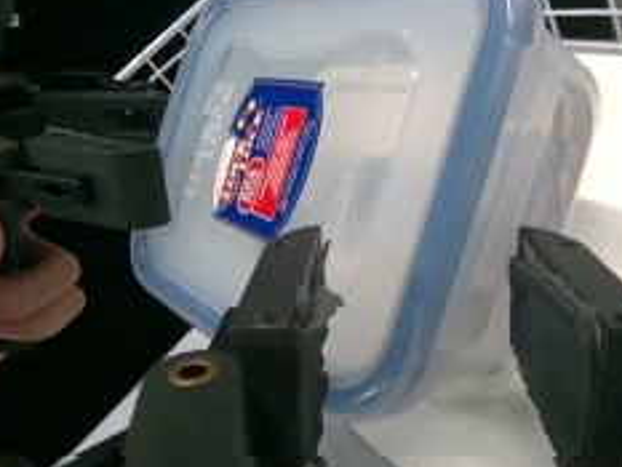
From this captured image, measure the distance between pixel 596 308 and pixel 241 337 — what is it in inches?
1.73

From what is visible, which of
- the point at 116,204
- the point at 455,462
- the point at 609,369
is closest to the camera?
the point at 609,369

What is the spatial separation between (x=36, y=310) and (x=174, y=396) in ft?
0.740

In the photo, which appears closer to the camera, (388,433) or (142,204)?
(142,204)

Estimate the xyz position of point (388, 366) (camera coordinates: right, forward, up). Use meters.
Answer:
(0.014, 0.105, -0.025)

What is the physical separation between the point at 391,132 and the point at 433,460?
260 millimetres

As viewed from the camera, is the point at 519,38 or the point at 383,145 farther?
the point at 383,145

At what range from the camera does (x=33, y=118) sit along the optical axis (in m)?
0.230

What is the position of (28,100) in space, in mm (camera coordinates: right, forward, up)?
(-107, 234, 51)

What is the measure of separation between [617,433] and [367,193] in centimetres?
7.3

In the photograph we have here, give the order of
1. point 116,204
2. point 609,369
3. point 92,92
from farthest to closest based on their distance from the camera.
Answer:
point 92,92 → point 116,204 → point 609,369

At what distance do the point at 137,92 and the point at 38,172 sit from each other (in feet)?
0.225

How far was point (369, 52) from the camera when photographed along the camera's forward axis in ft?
0.475

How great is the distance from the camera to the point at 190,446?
57mm

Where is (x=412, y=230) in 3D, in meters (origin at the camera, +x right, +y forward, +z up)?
(0.019, 0.109, 0.000)

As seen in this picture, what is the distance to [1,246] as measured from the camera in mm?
232

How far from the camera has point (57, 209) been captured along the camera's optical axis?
0.595ft

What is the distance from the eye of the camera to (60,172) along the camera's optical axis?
0.177 m

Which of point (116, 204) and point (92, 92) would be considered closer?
point (116, 204)

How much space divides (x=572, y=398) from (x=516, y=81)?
55 mm

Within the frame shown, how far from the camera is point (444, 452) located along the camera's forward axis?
1.078 ft

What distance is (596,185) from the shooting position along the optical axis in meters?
0.394

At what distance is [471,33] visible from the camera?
10.8 cm
